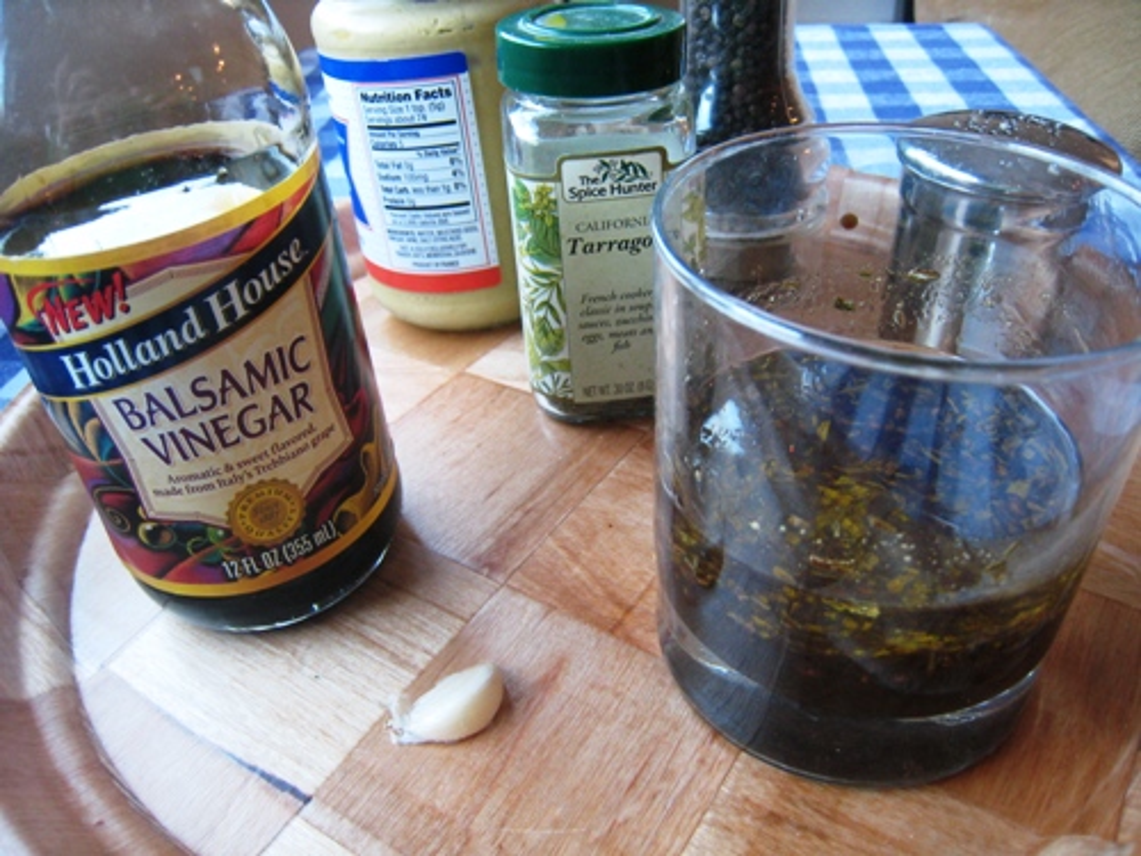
Along whichever side is longest, how long is the nutrition facts label at (418,172)? Give it in m. No need to be exact. Number only. -> 0.07
Need the spice hunter label at (589,275)'s length. Give it in m. No need to be exact. Number only. -> 0.06
How wide is the spice hunter label at (589,275) from the gripper's point of view? Give it in m. No need to be exact. Number only. -> 0.03
width of the nutrition facts label at (418,172)? Give it in m. No need to be exact. Number only. -> 0.04
How far apart, point to point, are the spice hunter label at (589,275) and the nutrition facts label at (418,172)? Give it in m. No need to be exact. Number only. -> 0.06
Is the spice hunter label at (589,275) nearer to the camera than the garlic clove, or the other way round? -> garlic clove
